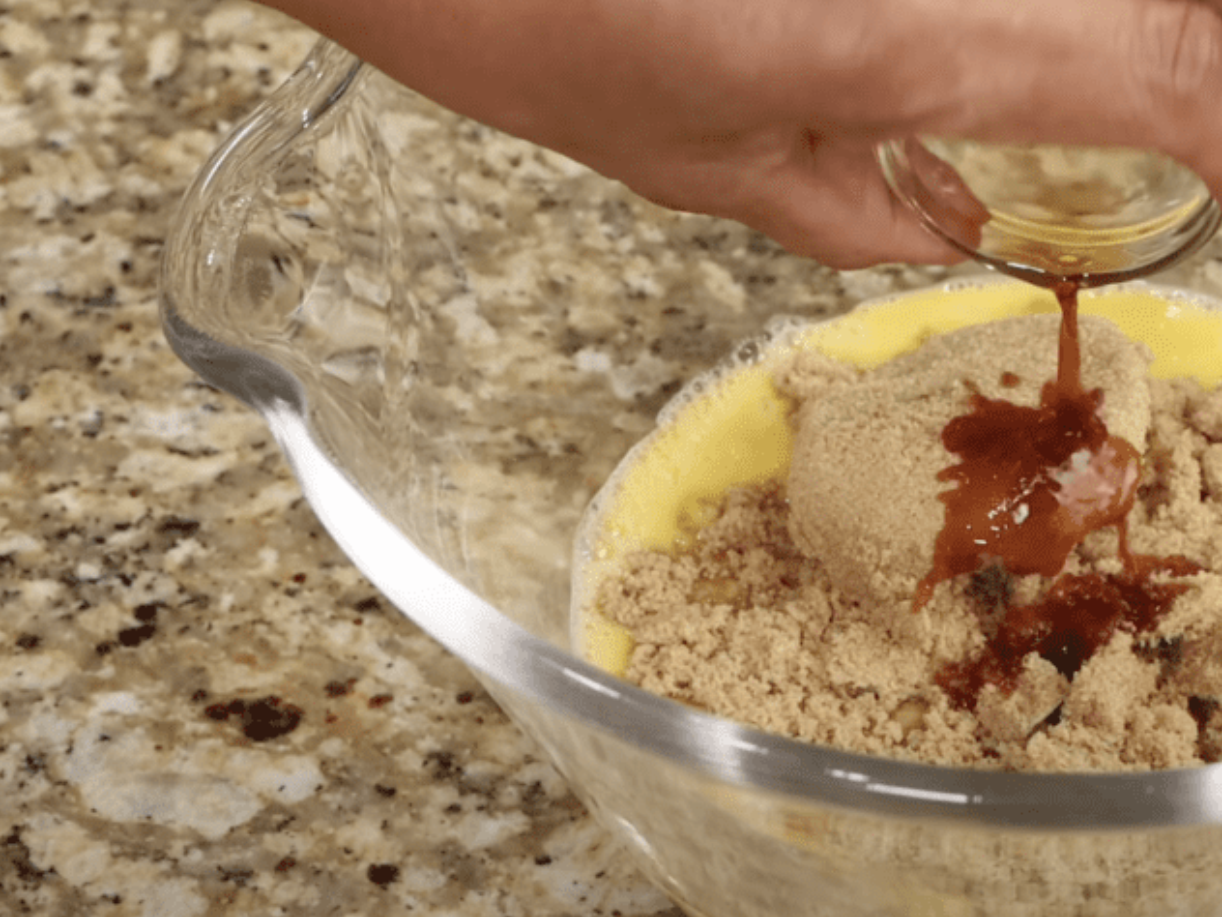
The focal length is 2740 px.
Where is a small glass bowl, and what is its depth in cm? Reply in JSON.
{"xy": [1052, 204], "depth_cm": 46.7}
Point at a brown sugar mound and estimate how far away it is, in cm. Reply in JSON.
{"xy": [872, 548], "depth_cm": 48.3}
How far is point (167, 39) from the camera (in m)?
0.602
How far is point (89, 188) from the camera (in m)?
0.570
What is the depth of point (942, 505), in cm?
48.8
